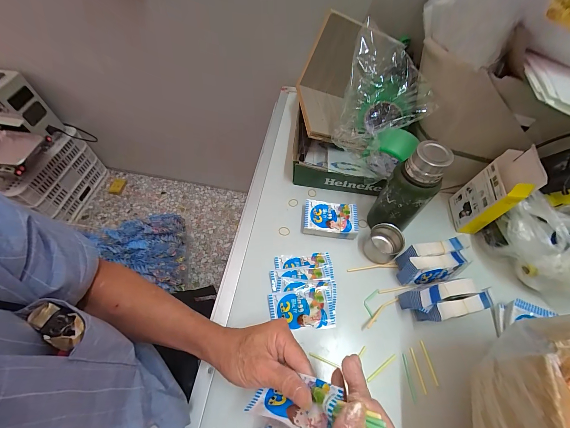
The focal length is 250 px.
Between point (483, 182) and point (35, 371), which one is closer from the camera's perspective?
point (35, 371)

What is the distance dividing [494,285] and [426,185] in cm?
30.3

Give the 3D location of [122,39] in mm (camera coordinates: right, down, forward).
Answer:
(-509, -547, 798)

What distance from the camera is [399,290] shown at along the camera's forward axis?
0.454m

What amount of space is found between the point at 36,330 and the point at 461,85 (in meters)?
0.632

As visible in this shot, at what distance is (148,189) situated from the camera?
4.486ft

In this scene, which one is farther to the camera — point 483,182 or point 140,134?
point 140,134

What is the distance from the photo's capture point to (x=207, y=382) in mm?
376

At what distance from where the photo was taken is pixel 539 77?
329 mm

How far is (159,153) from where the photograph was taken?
125.0 centimetres

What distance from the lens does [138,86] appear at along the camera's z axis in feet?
3.061

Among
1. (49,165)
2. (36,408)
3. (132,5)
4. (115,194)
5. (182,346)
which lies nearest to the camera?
(36,408)

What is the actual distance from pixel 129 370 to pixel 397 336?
382mm

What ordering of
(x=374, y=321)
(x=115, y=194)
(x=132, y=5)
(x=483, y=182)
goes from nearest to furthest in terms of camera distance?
(x=374, y=321)
(x=483, y=182)
(x=132, y=5)
(x=115, y=194)

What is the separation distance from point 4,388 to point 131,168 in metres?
1.416

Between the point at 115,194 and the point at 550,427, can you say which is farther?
the point at 115,194

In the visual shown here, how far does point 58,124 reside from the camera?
1.107 metres

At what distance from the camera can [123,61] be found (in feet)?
2.897

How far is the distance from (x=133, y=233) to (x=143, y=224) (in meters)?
0.052

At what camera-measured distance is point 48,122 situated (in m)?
1.081

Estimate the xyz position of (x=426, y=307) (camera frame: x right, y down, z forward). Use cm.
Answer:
(21.2, 14.0, 38.1)

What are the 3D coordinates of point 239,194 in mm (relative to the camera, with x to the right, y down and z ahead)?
(-241, -102, 1359)

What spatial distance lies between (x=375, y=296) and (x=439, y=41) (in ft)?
1.570
